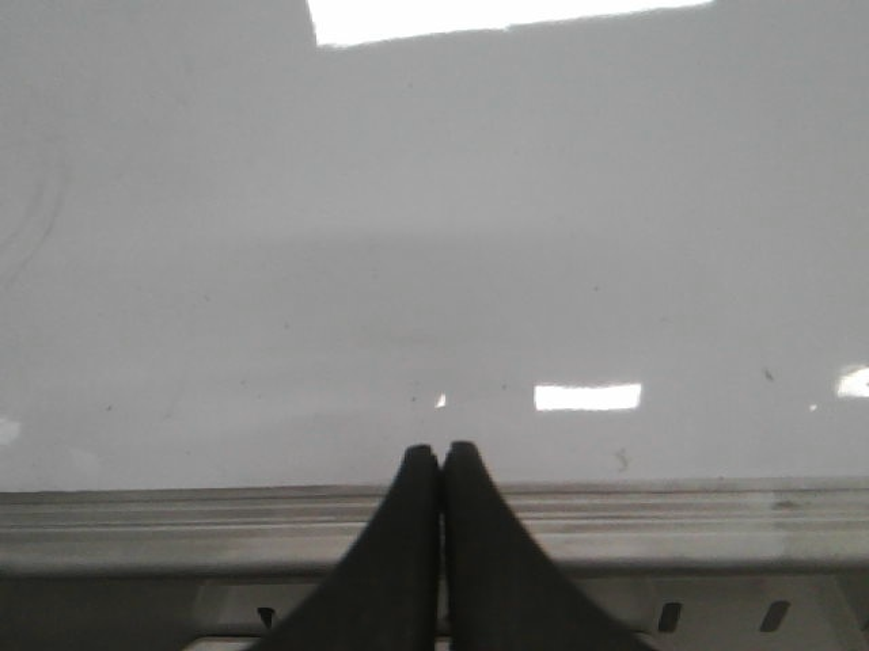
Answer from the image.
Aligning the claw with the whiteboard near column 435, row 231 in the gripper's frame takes 1 millimetre left and 30 millimetres up.
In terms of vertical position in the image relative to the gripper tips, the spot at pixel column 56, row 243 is further up.
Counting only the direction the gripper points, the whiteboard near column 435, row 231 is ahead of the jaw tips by 69 millimetres.
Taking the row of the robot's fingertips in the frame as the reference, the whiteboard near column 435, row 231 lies above it.
